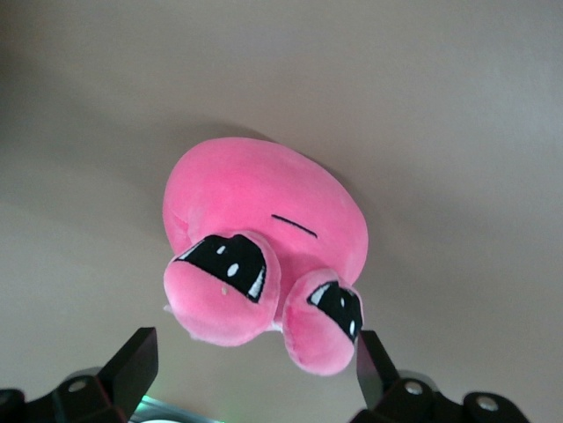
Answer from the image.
estimated depth of the toy at <264, 256>: 188 millimetres.
horizontal and vertical end effector correction for the toy at <264, 256>: 0 millimetres right, 33 millimetres up.
